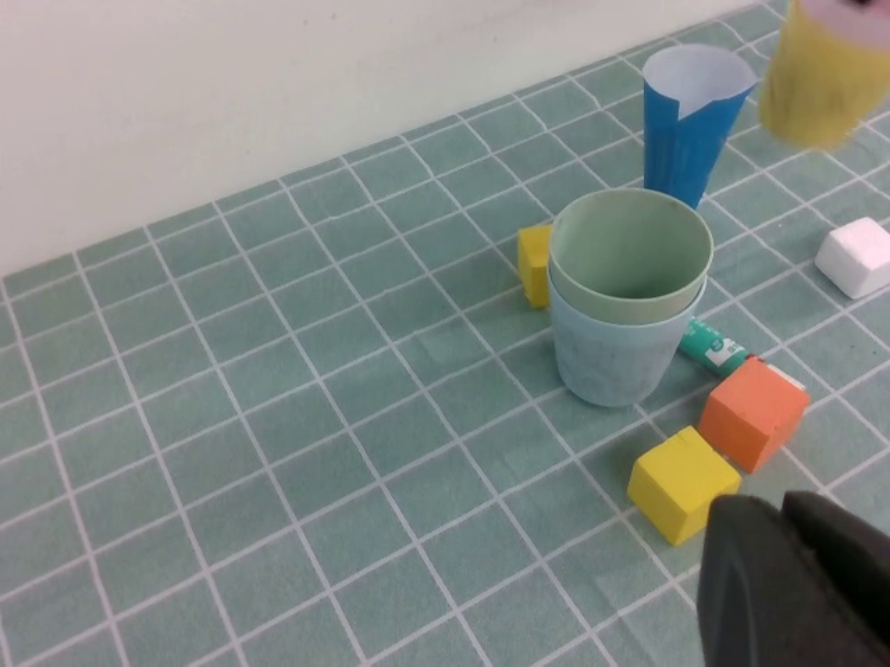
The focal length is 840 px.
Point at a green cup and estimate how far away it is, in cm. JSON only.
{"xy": [632, 250], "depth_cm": 45.1}
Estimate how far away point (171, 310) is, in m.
0.536
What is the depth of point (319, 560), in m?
0.421
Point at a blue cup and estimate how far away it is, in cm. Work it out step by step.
Position in the image: (697, 84)
Opposite edges: (644, 98), (726, 137)
Apparent size = √((726 - 644)² + (137 - 98)²) = 91 px
True size ≈ 4.9 cm
Distance = focal length · true size / apparent size = 840 · 4.9 / 91 = 45.2 cm
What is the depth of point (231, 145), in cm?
58.3
